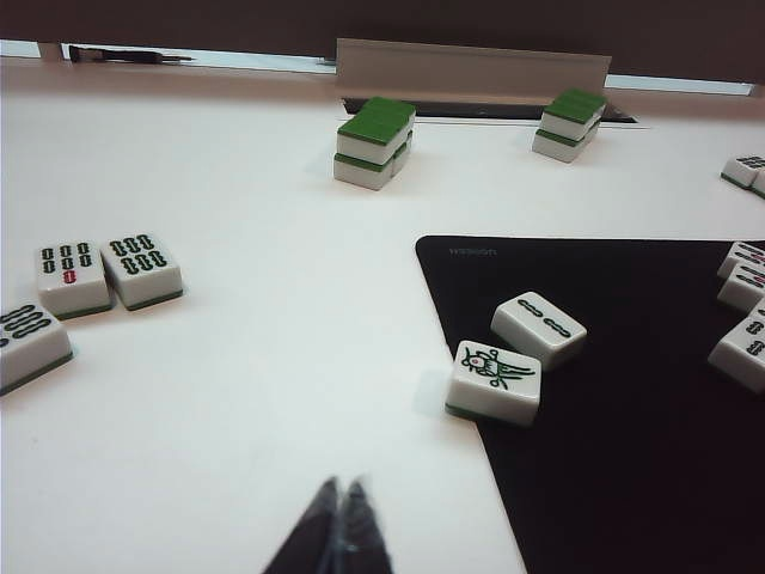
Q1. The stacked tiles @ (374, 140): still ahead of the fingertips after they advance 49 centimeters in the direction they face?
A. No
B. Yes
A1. A

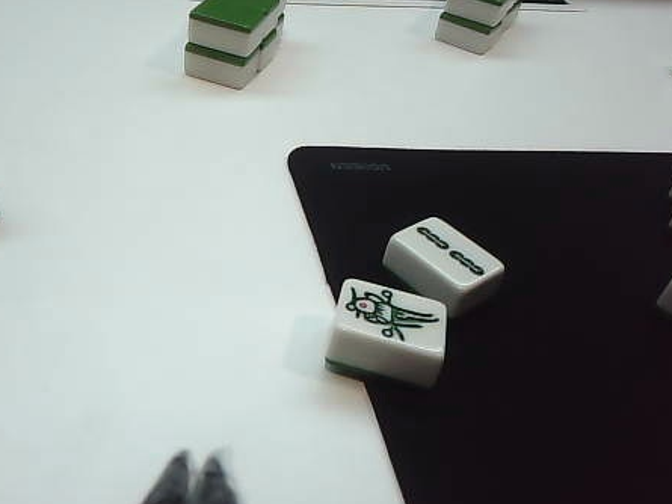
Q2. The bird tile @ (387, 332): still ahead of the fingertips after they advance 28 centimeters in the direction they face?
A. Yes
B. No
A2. B

